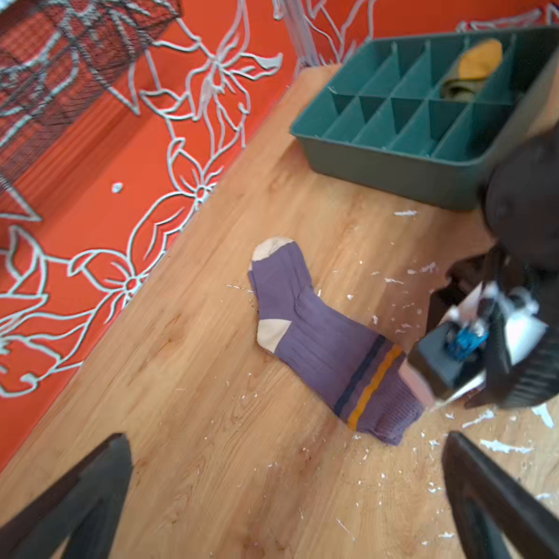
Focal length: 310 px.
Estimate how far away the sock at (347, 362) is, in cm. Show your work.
Real size ~ 28.7 cm
Opposite edges: (251, 267), (410, 425)
Size in pixels = sqrt((410 - 251)**2 + (425 - 267)**2) = 224 px
Distance = focal length * real size / size in pixels = 310 * 28.7 / 224 = 39.7 cm
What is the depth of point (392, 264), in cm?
40.3
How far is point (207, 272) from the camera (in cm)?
54.7
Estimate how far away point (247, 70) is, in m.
0.714
